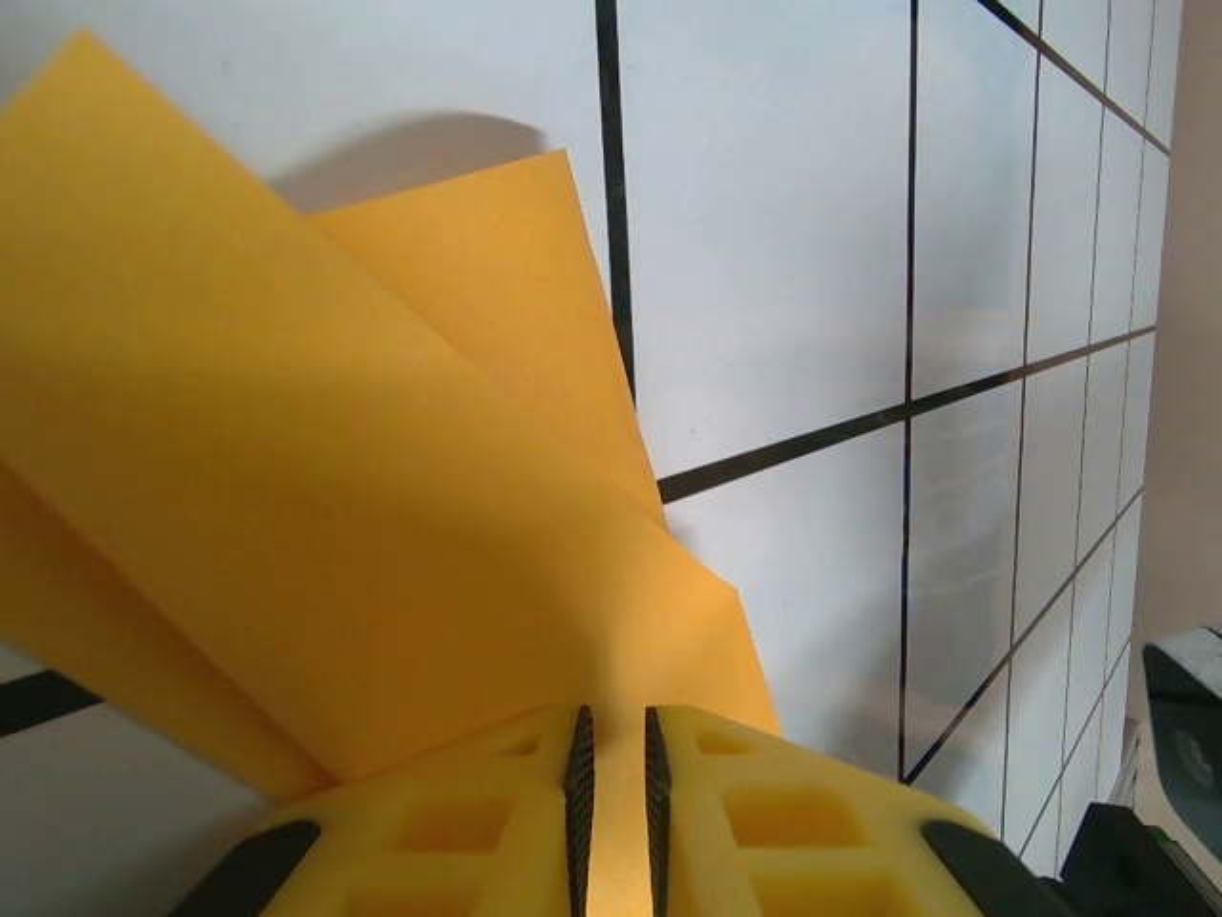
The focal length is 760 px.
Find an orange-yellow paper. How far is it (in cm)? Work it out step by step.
Location: (375, 543)
Opposite edges: (203, 650), (456, 353)
Span in pixels = sqrt((456 - 203)**2 + (650 - 353)**2) = 390 px
True span ~ 3.6 cm
Distance from the camera = focal length * true span / span in pixels = 760 * 3.6 / 390 = 7.0 cm
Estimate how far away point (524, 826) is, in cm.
6.3
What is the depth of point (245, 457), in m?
0.07
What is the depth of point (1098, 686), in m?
0.42
